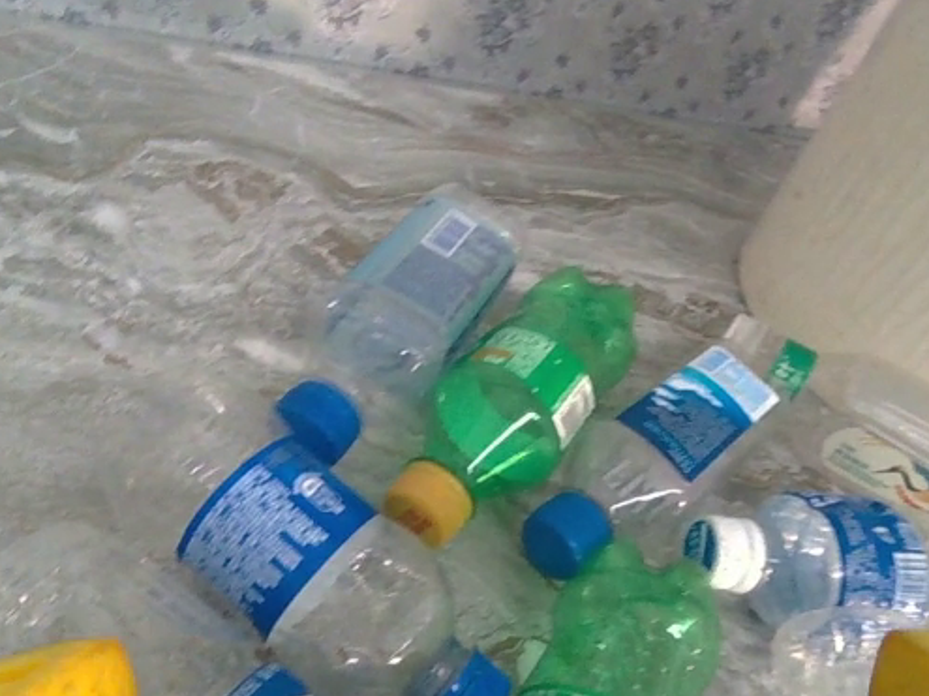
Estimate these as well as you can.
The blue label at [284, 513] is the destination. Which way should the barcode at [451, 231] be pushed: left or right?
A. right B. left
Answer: B. left
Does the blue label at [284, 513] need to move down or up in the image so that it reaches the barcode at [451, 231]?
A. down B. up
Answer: B. up
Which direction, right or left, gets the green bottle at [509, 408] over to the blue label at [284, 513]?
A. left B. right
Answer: A. left
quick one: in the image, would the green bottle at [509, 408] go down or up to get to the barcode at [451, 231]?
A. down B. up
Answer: B. up
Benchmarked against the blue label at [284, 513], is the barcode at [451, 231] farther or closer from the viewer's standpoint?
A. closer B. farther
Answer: B. farther
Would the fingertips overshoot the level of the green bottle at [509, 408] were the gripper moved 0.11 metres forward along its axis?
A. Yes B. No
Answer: B. No
